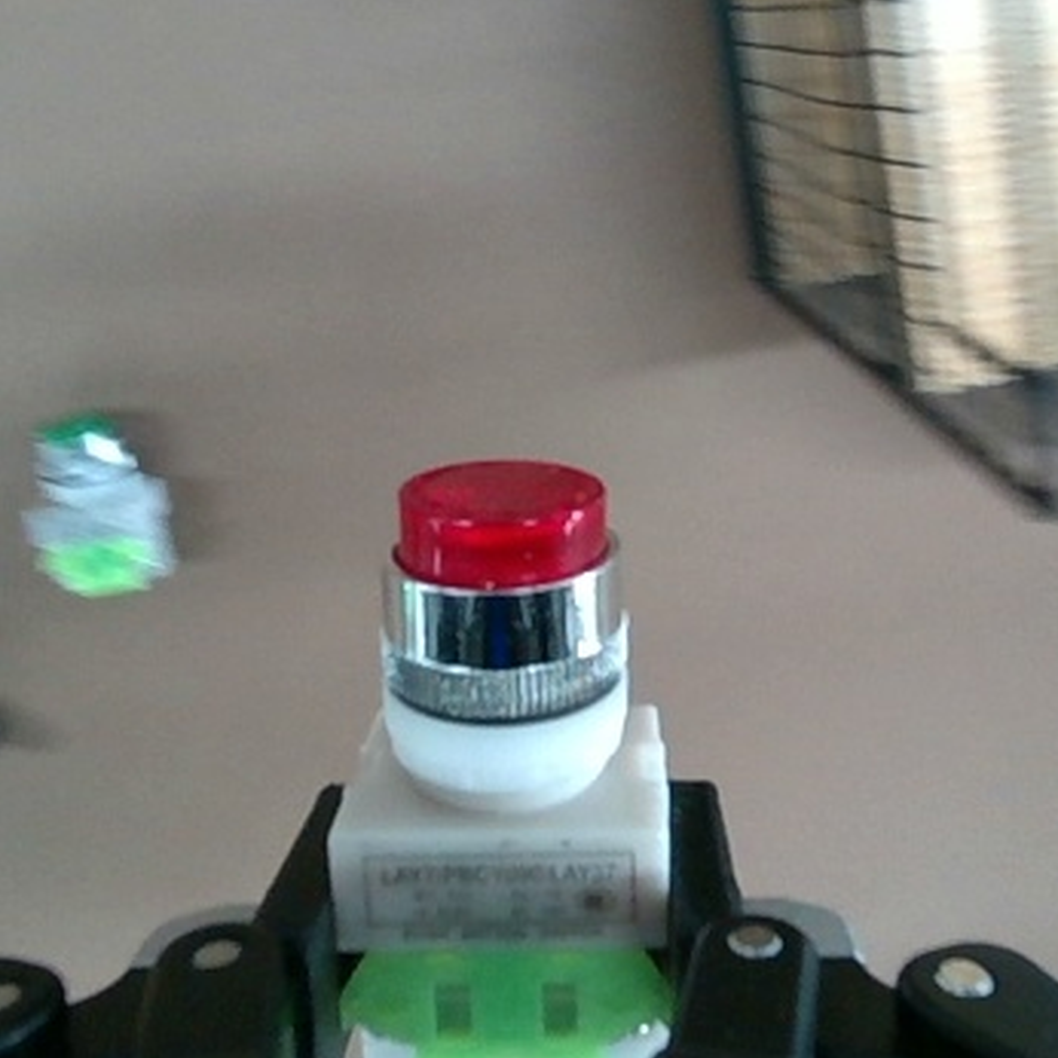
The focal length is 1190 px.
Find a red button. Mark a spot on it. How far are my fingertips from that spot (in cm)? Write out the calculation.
Where the fingertips would meet: at (519, 849), depth ≈ 16.4 cm
Red button: at (493, 524), depth ≈ 12.9 cm
Forward = object depth - fingertip depth = 12.9 - 16.4 = -3.5 cm
Right of the fingertips ≈ 0.0 cm
Down from the fingertips ≈ -4.9 cm
Distance = √(forward² + right² + down²) = √((-3.5)² + 0.0² + (-4.9)²) = 6.0 cm
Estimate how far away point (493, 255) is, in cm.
45.3
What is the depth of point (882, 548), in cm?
50.7
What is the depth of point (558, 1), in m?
0.428
